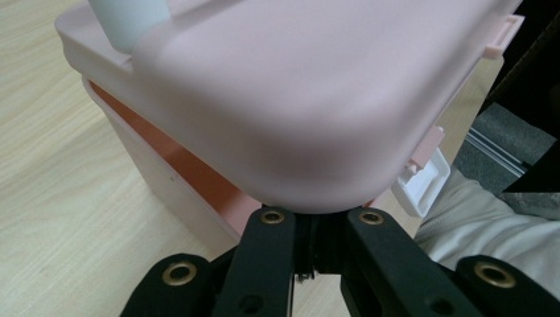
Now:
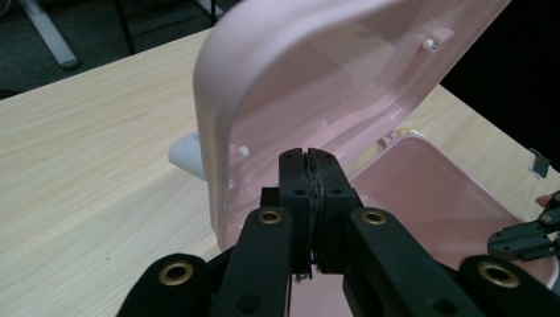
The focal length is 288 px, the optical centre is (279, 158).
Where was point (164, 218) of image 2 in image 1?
[45, 107]
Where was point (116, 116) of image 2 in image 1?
out of view
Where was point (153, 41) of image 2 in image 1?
out of view
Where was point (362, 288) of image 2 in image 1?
on the gripper
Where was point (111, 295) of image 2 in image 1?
out of view
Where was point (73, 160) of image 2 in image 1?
out of view
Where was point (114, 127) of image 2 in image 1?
out of view
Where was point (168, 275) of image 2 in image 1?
on the gripper
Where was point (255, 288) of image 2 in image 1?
on the gripper
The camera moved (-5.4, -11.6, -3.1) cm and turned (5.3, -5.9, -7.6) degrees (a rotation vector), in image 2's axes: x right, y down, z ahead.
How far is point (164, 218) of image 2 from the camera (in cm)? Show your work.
Match in image 1: (45, 107)
Lens distortion: small
Corrected for the turn = (45, 107) rotated by (-5.3, 5.9, 7.6) degrees = (100, 111)
Disparity in y = 111 - 218 = -107 px
Pixels from centre = 111 - 158 = -47 px
Depth = (focal length · move down - pixels from centre · move ahead) / disparity = (288 · (-11.6) - (-47) · (-3.1)) / (-107) = (-3340.8 - 145.7) / (-107) = -3486.5 / (-107) = 32.6 cm
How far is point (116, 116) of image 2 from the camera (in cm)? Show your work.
Match in image 1: out of view, so can't triangulate
Estimated depth ≈ 37.9 cm
